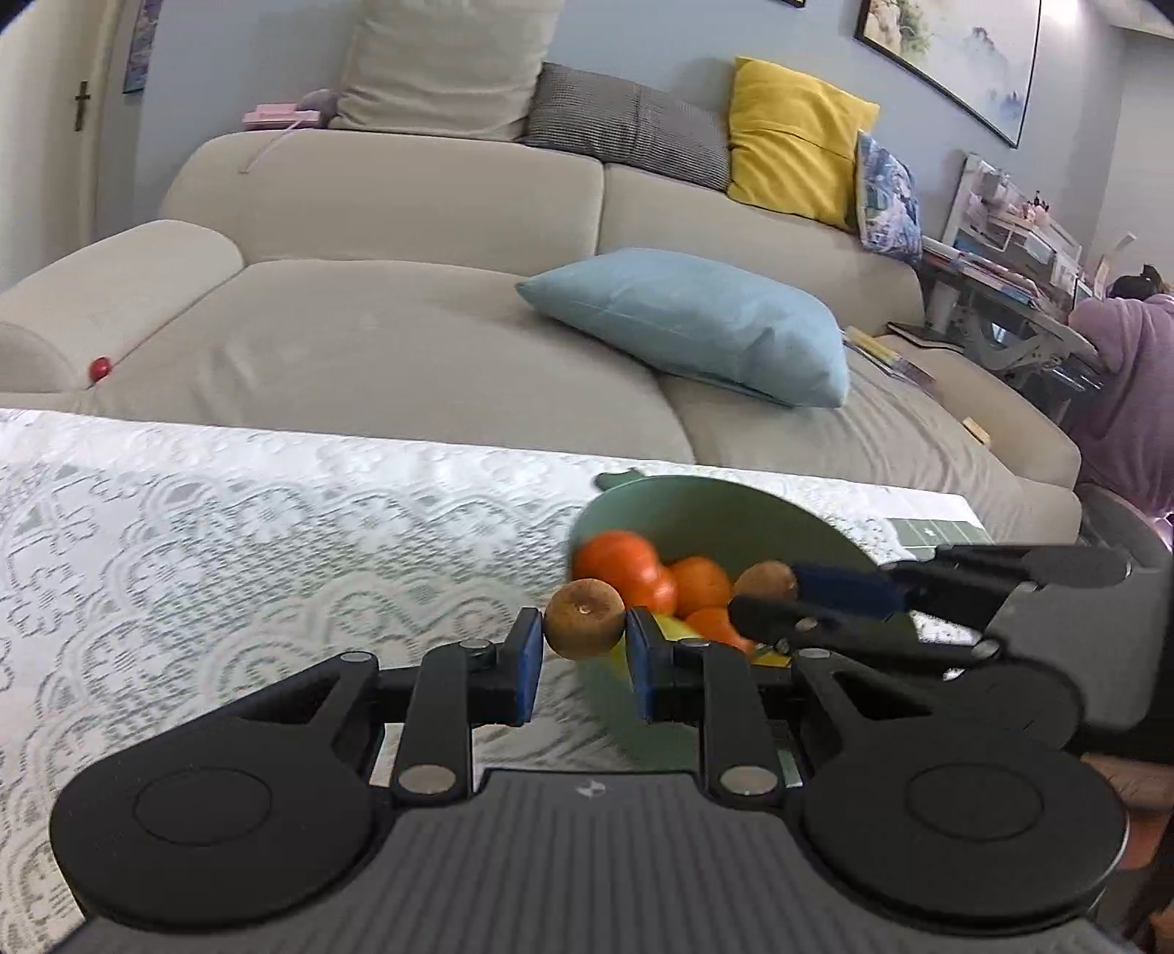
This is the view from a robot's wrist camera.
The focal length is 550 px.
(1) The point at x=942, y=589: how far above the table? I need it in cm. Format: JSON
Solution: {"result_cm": 15.4}
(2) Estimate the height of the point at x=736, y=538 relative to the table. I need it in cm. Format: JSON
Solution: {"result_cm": 5.1}
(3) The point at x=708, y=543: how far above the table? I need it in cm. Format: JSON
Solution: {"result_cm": 4.4}
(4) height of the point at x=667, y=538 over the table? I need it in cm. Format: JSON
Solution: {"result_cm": 4.7}
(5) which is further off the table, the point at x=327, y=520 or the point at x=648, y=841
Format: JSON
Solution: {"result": "point at x=648, y=841"}
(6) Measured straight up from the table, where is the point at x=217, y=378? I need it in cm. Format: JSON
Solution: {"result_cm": 0.0}
